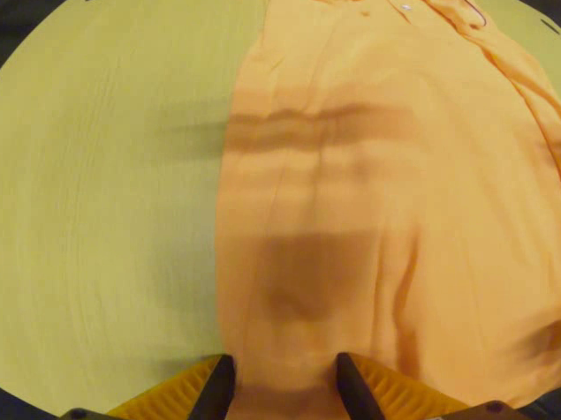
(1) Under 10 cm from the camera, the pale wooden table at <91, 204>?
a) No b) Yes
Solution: a) No
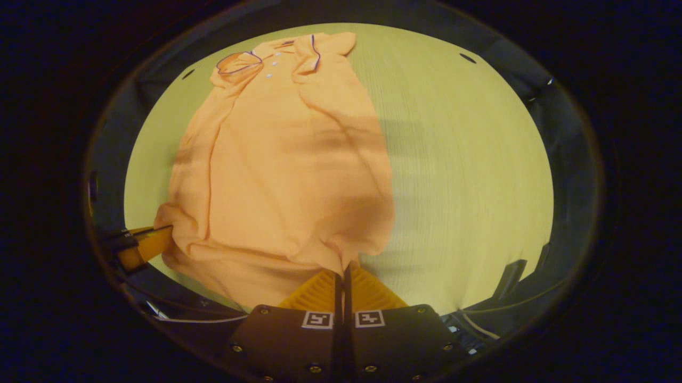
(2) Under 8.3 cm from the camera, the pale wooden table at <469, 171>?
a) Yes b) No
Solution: b) No
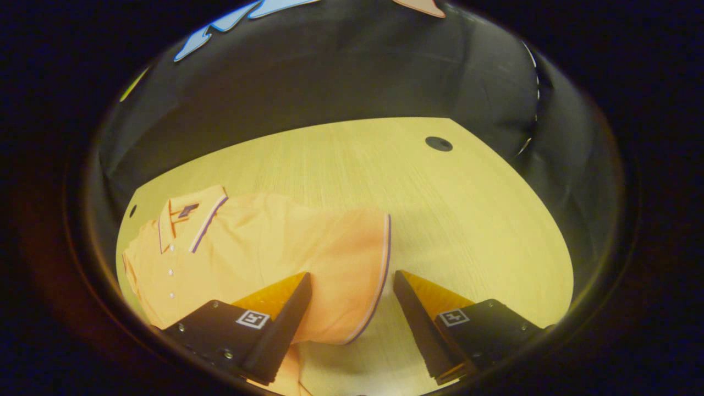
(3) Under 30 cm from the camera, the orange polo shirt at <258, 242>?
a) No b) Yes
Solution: b) Yes
